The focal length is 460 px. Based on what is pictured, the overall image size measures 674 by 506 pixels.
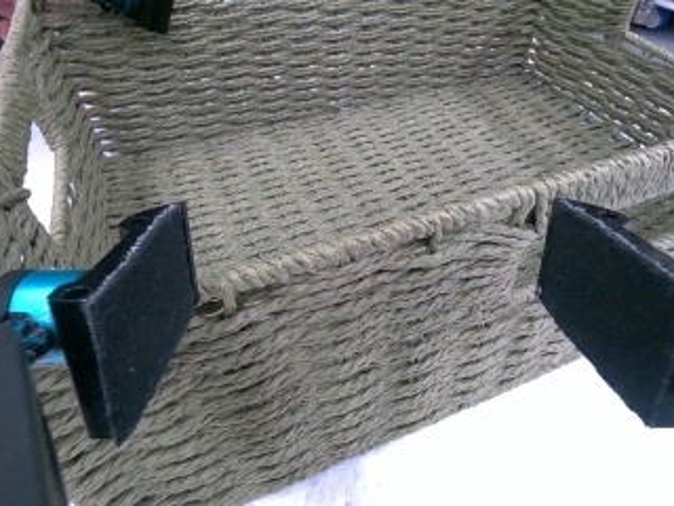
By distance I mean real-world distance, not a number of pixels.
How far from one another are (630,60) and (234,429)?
0.366 m

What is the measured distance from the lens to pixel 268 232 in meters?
0.283

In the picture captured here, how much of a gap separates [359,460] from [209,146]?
9.61 inches

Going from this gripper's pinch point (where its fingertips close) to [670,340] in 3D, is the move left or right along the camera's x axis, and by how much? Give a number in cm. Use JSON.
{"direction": "right", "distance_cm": 4.4}

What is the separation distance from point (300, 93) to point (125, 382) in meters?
0.311

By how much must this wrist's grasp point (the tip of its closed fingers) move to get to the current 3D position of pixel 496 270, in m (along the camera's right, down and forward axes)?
(0.047, 0.000, 0.044)

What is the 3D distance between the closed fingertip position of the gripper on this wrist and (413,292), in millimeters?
35

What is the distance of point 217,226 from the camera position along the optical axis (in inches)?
11.25

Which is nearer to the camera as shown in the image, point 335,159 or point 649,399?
point 649,399

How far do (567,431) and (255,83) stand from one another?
0.292 metres

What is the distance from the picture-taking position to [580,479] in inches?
7.44

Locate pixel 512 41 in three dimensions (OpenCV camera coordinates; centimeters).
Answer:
(15.1, -18.2, 39.4)

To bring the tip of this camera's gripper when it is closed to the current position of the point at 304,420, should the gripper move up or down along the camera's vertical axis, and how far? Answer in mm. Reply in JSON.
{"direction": "down", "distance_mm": 53}

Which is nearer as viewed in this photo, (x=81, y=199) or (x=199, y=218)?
(x=81, y=199)

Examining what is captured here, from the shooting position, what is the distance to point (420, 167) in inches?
12.70

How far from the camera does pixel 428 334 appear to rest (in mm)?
161

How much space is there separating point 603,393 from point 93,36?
349mm

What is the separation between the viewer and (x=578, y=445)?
7.79 inches

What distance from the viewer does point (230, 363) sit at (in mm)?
131

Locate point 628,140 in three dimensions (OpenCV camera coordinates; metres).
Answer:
(0.215, -0.083, 0.339)

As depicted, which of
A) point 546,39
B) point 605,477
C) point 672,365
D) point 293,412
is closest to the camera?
point 672,365

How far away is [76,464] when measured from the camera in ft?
0.459

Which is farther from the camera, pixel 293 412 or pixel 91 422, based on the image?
pixel 293 412

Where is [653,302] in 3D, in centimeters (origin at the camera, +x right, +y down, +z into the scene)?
(5.1, 0.8, 7.4)

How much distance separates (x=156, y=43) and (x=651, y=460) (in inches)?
13.93

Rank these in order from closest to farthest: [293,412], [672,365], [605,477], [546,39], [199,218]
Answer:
[672,365] → [293,412] → [605,477] → [199,218] → [546,39]

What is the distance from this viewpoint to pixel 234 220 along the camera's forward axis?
0.289 meters
